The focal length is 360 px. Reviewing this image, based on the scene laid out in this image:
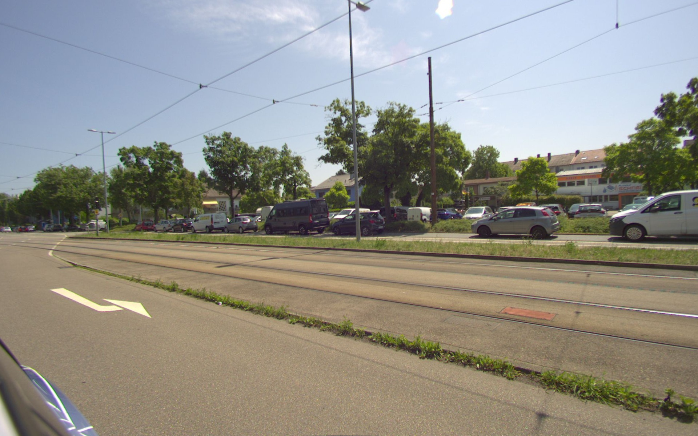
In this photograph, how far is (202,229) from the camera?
36.5 metres

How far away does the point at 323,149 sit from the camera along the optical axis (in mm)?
25585

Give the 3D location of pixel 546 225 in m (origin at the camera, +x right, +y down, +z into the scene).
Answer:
(9.23, 0.40, 16.46)

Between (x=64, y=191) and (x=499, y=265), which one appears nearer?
(x=499, y=265)

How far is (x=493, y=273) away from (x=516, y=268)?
1.00m

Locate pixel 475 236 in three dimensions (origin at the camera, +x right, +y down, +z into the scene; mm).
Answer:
(6788, 993, 18655)

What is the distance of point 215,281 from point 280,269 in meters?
2.13

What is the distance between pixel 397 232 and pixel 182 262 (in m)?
14.1

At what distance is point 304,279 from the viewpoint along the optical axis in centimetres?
926

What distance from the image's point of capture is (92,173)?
71.1 m

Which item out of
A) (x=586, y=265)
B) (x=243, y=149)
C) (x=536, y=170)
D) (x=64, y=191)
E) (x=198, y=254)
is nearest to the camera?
(x=586, y=265)

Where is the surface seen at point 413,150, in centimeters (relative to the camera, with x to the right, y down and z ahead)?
(462, -428, 2412)

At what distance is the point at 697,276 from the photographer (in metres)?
7.37

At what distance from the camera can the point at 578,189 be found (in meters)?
70.0

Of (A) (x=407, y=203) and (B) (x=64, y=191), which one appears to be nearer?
(A) (x=407, y=203)

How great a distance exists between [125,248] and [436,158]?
72.4 ft

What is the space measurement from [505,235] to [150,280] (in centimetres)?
1530

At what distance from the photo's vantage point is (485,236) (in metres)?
18.3

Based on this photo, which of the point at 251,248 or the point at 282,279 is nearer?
the point at 282,279

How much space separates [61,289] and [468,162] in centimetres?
4888

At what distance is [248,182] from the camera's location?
37848 mm

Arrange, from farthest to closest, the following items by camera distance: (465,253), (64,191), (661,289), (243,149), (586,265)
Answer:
(64,191)
(243,149)
(465,253)
(586,265)
(661,289)

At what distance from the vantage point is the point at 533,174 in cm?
4205
